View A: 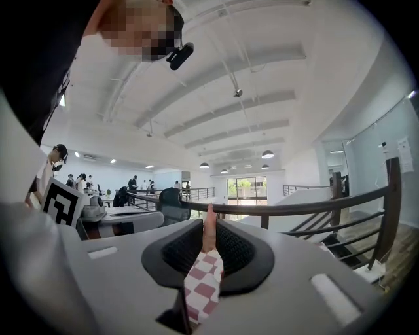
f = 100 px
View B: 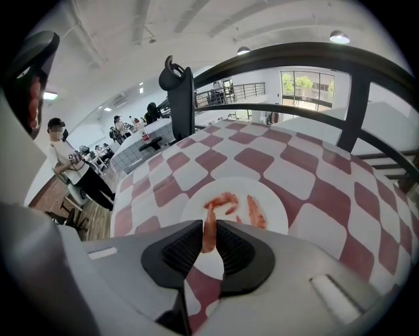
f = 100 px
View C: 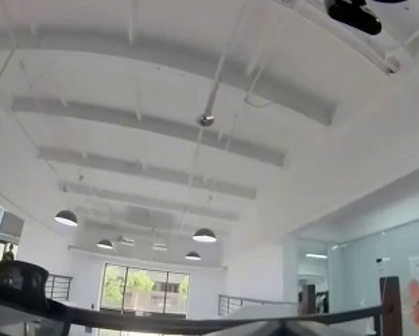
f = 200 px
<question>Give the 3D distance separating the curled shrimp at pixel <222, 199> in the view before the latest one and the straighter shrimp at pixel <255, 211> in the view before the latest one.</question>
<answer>0.06 m</answer>
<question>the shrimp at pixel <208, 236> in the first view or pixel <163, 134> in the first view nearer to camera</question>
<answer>the shrimp at pixel <208, 236> in the first view</answer>
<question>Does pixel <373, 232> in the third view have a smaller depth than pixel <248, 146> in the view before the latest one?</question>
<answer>no</answer>
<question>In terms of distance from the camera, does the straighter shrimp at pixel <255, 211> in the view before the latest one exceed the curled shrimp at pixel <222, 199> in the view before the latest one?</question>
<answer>no</answer>
